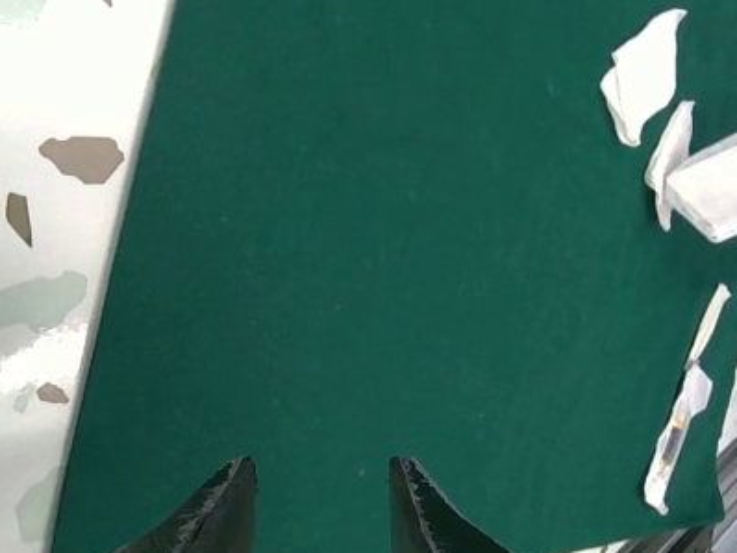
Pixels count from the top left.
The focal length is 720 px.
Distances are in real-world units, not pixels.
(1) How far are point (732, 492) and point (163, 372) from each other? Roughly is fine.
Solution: around 691 millimetres
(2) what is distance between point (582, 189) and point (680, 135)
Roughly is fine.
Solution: around 120 millimetres
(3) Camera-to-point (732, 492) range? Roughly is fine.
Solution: around 710 millimetres
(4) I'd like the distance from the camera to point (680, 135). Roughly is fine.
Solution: around 447 millimetres
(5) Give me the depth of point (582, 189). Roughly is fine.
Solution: around 370 millimetres
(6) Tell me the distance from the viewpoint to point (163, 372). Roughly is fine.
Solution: around 201 millimetres
